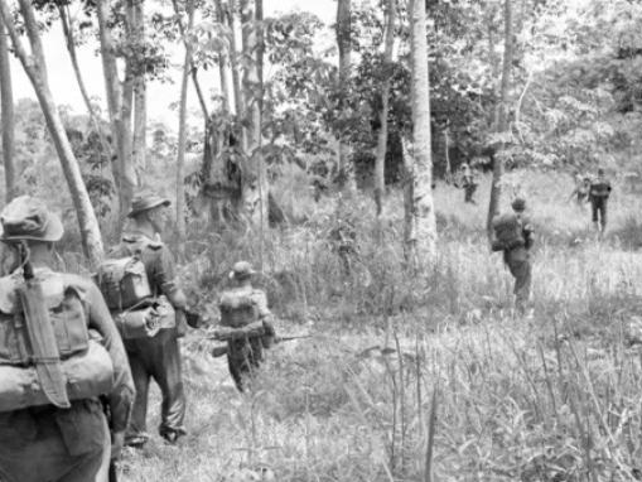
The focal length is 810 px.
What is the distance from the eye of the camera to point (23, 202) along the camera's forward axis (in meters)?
3.14

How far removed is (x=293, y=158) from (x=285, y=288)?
1727 mm

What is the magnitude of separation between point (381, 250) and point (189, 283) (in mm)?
2570

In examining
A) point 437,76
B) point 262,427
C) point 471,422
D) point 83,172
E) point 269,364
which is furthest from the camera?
point 83,172

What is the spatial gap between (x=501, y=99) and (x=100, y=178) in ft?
28.0

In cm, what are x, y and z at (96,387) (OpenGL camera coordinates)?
(-84, -55, -299)

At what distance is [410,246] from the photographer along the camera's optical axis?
10688mm

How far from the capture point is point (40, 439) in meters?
3.08

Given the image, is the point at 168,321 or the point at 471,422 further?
the point at 168,321

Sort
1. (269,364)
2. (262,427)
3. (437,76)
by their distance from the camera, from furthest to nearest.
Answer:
(437,76) → (269,364) → (262,427)

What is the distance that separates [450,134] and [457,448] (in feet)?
59.4

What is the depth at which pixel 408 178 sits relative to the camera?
38.6 feet

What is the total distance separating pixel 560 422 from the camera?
10.9 feet

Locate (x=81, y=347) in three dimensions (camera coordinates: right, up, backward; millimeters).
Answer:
(-905, -403, -3011)

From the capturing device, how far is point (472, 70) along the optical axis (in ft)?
65.5

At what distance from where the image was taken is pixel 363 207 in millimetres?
12113

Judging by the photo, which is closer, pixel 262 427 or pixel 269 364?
pixel 262 427

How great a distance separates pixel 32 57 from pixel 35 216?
8381 millimetres

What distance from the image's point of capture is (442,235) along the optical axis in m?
14.9

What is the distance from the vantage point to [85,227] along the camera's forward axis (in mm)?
10962

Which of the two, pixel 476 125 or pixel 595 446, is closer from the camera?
pixel 595 446

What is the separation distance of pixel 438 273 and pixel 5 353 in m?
7.53

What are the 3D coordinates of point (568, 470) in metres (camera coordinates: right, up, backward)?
(0.95, -0.88, -3.19)
